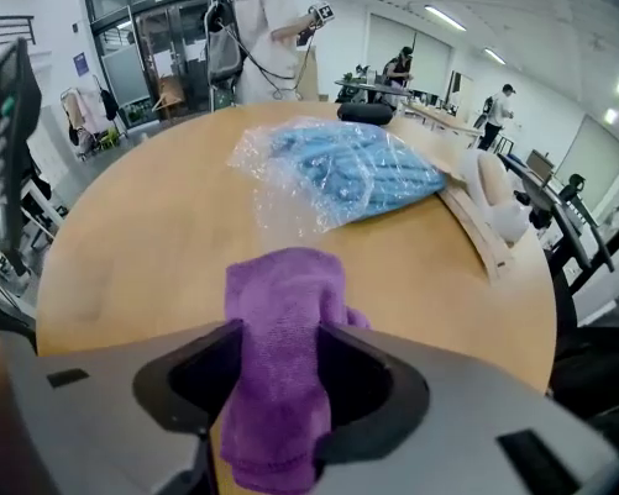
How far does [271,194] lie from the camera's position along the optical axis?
230 mm

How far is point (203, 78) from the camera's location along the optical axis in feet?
8.09

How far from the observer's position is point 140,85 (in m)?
1.96

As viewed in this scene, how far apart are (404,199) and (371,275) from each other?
0.11 meters

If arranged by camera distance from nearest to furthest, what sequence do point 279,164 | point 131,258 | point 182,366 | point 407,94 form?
1. point 182,366
2. point 131,258
3. point 279,164
4. point 407,94

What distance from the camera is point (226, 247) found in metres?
0.18

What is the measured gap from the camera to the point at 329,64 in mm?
2888

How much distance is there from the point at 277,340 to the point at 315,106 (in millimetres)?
712

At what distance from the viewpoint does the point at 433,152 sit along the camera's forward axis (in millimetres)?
366

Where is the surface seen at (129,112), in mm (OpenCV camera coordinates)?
(-3690, -2808, 2205)

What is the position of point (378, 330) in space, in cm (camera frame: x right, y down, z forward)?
(5.6, 6.6, 14.2)

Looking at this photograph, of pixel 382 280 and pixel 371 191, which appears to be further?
pixel 371 191

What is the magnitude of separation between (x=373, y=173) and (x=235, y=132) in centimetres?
35.9

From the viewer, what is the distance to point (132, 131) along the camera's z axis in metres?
2.48

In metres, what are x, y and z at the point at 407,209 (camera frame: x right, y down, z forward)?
(0.129, -0.048, 0.233)

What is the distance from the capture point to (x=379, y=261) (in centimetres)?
18.2

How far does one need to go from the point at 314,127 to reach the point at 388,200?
0.17 meters

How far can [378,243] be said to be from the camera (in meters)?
0.20

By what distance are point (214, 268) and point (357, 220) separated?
162 millimetres

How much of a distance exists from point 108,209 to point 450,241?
20.12 inches

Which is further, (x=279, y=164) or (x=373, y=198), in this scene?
(x=279, y=164)

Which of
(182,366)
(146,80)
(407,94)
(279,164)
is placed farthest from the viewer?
(146,80)

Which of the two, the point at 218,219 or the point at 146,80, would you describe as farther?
the point at 146,80
